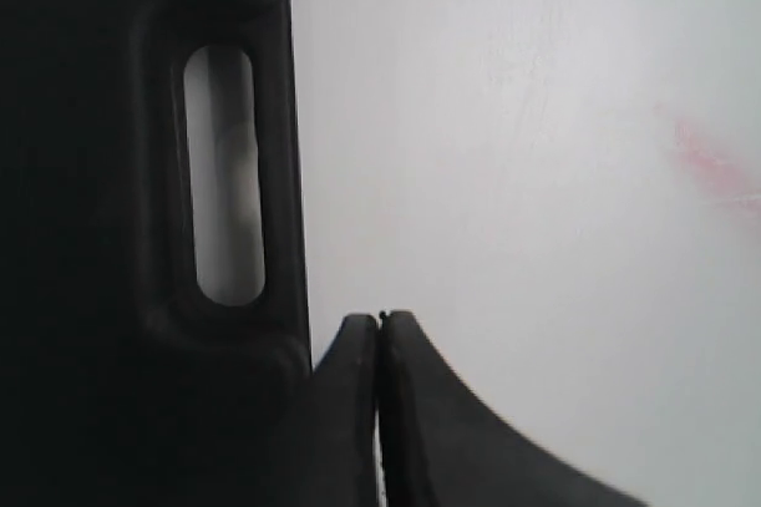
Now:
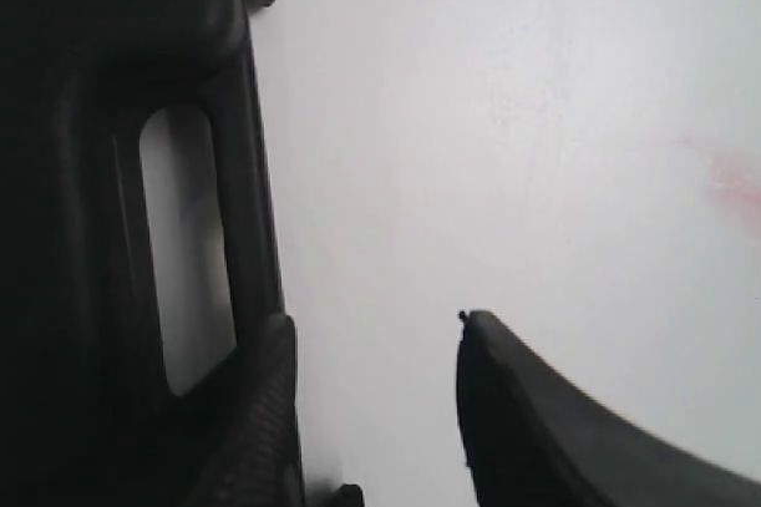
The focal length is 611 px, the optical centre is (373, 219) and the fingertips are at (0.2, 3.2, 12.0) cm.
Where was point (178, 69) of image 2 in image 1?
[232, 6]
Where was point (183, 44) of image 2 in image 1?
out of view
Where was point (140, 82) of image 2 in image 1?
[199, 14]
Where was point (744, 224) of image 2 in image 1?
[699, 187]
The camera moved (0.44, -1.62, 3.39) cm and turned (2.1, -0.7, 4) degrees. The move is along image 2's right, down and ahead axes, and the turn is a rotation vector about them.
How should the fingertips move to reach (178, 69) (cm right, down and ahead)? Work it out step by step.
In image 1: (232, 6)
Lens distortion: small
Without the rotation = (232, 6) rotated by (-2.1, 0.7, -4) degrees = (228, 41)
Shift in x = 228 − 178 = 50 px
Pixels from centre = 228 − 373 = -145 px
Depth = (focal length × move right − pixels from centre × move ahead) ÷ shift = (611 × 0.44 − (-145) × 3.39) ÷ 50 = (268.84 − (-491.55)) ÷ 50 = 760.39 ÷ 50 = 15.2 cm
Right of the camera = (x − centre x) × depth ÷ focal length = (178 − 373) × 15.2 ÷ 611 = -4.9 cm
Down from the camera = (y − centre y) × depth ÷ focal length = (69 − 219) × 15.2 ÷ 611 = -3.7 cm
Offset = (right, down, depth) − fingertips = (-4.9, -3.7, 15.2) − (0.2, 3.2, 12.0) = (-5.1, -6.9, 3.2) cm
Is that point where the fingertips would close? no
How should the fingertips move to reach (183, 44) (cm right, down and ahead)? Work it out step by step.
In image 1: out of view, so can't triangulate
Depth ≈ 14.7 cm
Right of the camera = (x − centre x) × depth ÷ focal length = (183 − 373) × 14.7 ÷ 611 = -4.6 cm
Down from the camera = (y − centre y) × depth ÷ focal length = (44 − 219) × 14.7 ÷ 611 = -4.2 cm
Offset = (right, down, depth) − fingertips = (-4.6, -4.2, 14.7) − (0.2, 3.2, 12.0) = (-4.8, -7.4, 2.7) cm
Is that point where the fingertips would close? no
